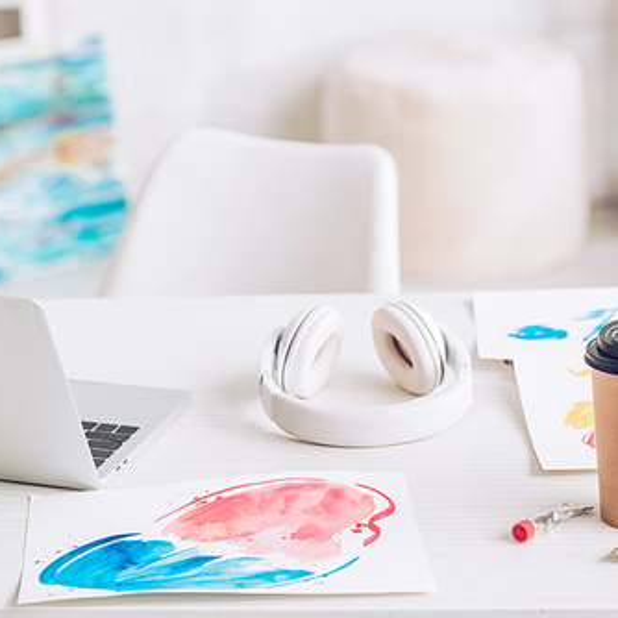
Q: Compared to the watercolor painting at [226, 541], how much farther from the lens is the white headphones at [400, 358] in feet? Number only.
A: 0.8
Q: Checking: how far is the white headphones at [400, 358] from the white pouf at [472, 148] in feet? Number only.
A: 5.9
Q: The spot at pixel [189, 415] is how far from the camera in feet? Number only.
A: 5.2
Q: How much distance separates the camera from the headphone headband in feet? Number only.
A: 4.9
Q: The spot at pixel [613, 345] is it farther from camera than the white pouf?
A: no
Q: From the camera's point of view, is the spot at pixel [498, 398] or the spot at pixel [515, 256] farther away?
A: spot at pixel [515, 256]
